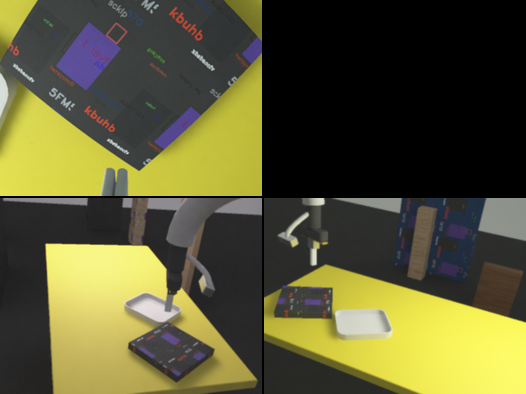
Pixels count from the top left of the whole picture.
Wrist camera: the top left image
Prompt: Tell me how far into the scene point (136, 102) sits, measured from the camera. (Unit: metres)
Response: 0.225 m

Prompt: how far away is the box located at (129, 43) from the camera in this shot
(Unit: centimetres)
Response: 20.4 cm

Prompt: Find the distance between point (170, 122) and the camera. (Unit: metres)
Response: 0.232 m

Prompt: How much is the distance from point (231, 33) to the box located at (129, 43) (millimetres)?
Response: 91 mm

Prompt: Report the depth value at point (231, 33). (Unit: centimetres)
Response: 19.3 cm

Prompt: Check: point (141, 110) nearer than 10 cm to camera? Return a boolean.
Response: False

